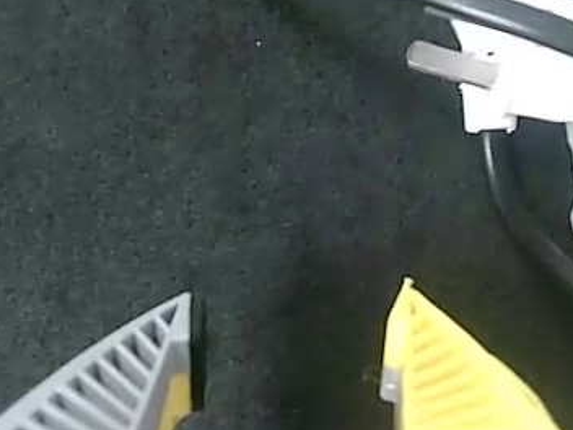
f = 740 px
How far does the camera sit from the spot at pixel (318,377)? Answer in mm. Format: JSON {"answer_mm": 147}
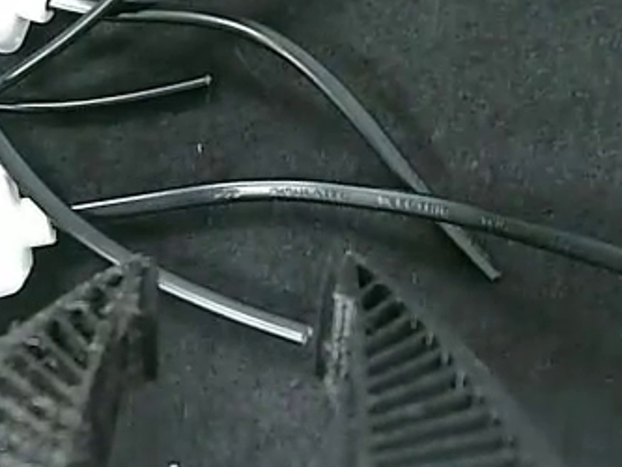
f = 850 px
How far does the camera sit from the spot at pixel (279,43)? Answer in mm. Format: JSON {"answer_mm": 199}
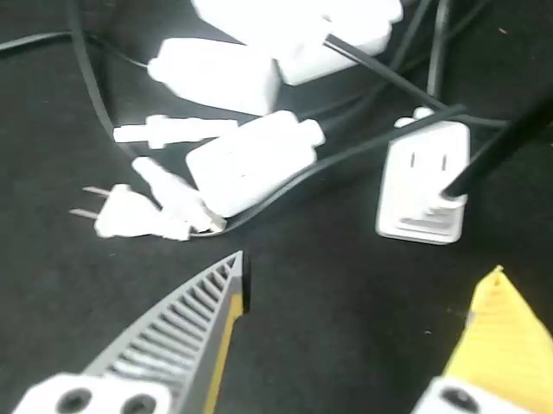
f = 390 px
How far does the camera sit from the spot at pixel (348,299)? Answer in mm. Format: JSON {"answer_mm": 169}
